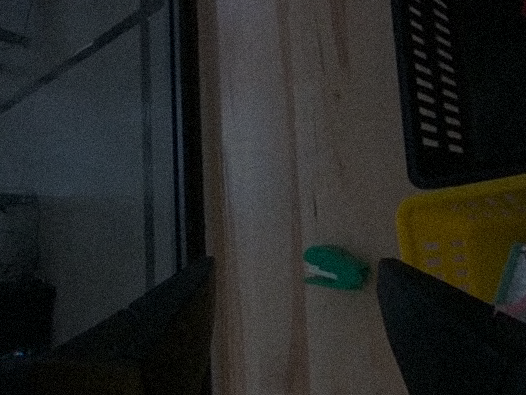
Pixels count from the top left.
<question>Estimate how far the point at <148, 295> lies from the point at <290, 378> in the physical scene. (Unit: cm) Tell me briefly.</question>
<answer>Best guess: 21.8 centimeters.</answer>
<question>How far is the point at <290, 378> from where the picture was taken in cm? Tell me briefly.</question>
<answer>I'd say 26.8 centimeters.</answer>
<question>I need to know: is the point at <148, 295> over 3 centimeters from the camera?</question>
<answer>Yes.</answer>
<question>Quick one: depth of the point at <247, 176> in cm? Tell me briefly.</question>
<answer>Around 30.4 centimeters.</answer>
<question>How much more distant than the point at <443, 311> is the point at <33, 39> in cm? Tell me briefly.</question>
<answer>Depth difference is 258.0 centimeters.</answer>
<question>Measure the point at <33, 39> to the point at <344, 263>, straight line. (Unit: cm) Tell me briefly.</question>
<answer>305.0 centimeters</answer>
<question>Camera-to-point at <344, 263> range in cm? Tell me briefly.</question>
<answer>Somewhere near 23.5 centimeters.</answer>
